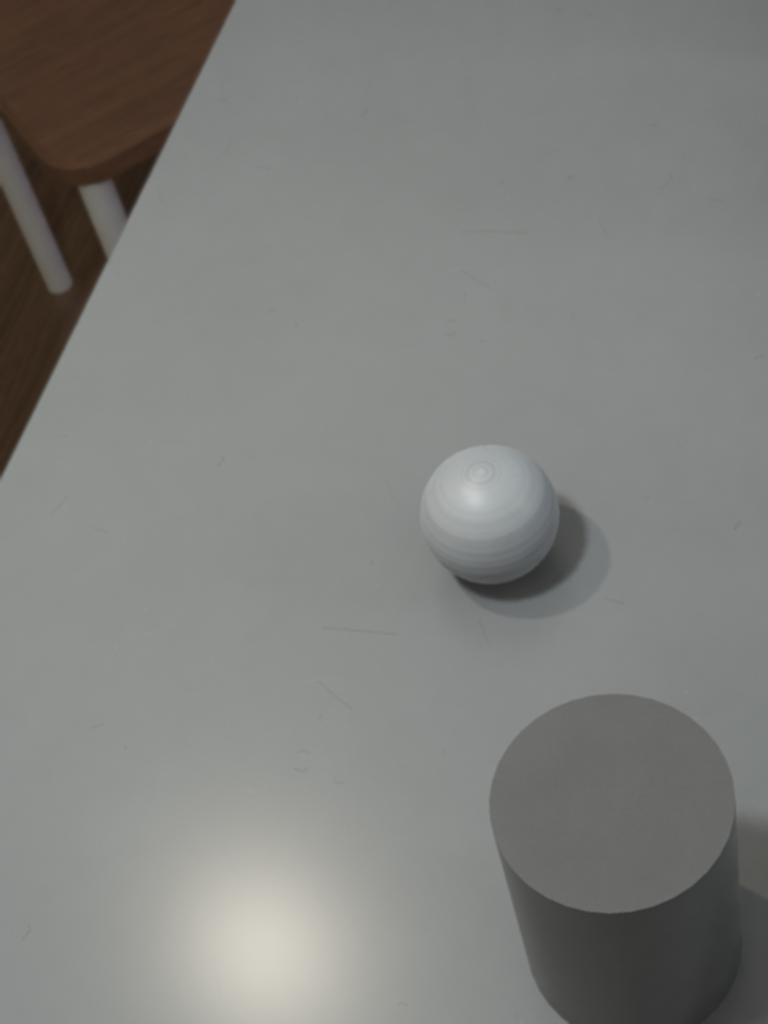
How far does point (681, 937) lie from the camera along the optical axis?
1.441 ft

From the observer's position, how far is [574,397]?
0.620m

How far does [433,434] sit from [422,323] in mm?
51

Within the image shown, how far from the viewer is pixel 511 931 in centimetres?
51.0

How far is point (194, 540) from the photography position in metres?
0.612

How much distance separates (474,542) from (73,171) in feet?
3.351

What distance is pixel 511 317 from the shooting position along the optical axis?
64.7cm

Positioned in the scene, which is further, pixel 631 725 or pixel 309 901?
pixel 309 901

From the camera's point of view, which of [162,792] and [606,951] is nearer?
[606,951]

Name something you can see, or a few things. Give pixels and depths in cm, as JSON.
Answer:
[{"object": "ball", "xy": [489, 514], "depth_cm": 54.9}]

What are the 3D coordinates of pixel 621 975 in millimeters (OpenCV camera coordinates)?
(58, 113, 449)

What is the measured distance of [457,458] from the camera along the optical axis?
1.843 ft

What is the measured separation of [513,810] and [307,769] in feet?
0.404

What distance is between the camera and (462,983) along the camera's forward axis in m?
0.503

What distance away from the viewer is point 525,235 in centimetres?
67.0

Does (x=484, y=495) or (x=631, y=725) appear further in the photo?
(x=484, y=495)

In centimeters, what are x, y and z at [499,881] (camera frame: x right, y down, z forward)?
(3.2, 10.4, 51.9)

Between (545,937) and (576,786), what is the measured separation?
3.9cm
